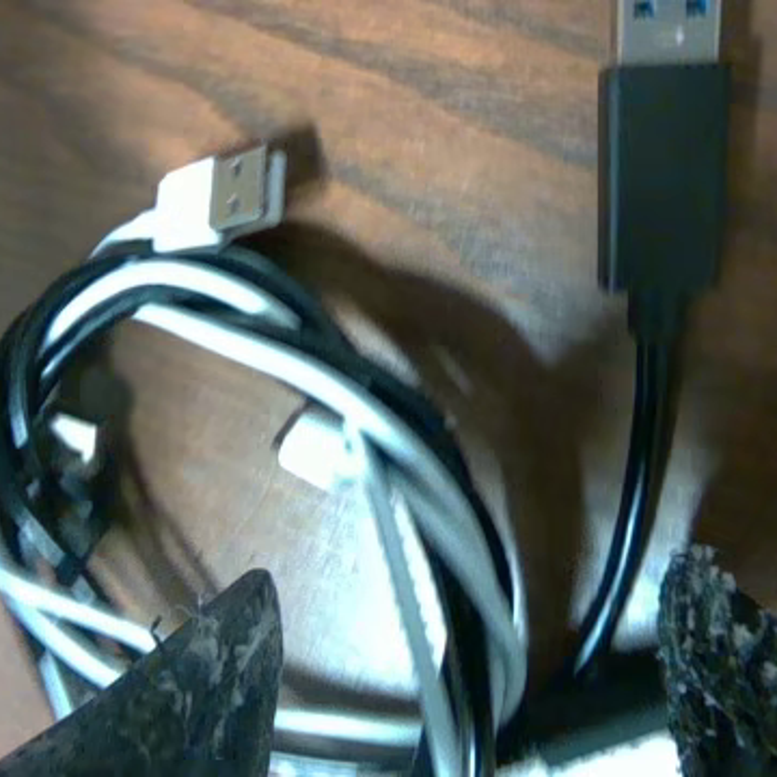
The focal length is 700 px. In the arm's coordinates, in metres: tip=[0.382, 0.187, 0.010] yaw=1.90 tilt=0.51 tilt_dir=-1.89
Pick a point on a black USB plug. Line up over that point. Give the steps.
Black USB plug: pixel (663, 83)
Where the gripper would land: (468, 624)
Error right in the picture ≈ 0.024 m
Error up in the picture ≈ 0.073 m
Picture right, in the arm's axes = (cos(yaw), sin(yaw)) = (cos(1.90), sin(1.90)) = (-0.323, 0.946)
Picture up, in the arm's axes = (-sin(yaw), cos(yaw)) = (-0.946, -0.323)
Move = error right × picture right + error up × picture up = 0.024 × (-0.323, 0.946) + 0.073 × (-0.946, -0.323) = (-0.077, -0.001) m
Target = tip + move = (0.382, 0.187) + (-0.077, -0.001) = (0.305, 0.186) m
Length of the move = √((-0.077)² + (-0.001)²) = 0.077 m
Lined up already (within 0.02 m)? 0.077 ≥ 0.02, so no
